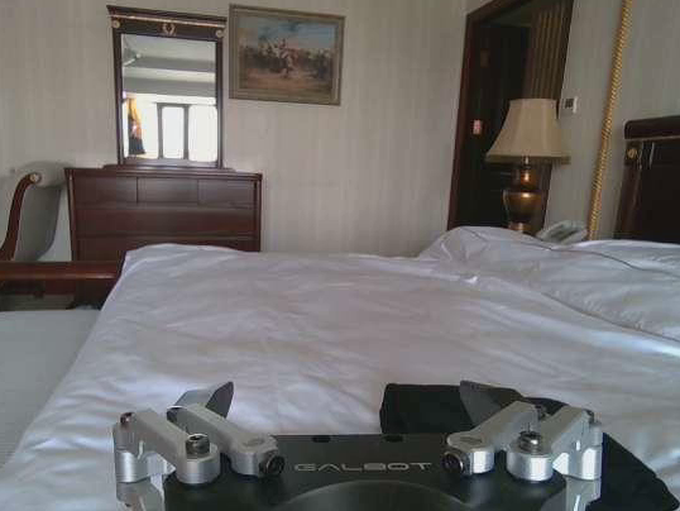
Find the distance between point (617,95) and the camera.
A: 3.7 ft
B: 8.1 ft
B
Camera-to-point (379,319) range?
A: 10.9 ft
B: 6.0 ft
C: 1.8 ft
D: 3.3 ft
D
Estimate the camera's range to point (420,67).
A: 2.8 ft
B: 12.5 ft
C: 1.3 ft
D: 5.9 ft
B
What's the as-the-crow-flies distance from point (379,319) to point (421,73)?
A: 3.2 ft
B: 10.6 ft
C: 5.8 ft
B
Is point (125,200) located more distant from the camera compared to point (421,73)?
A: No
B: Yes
A
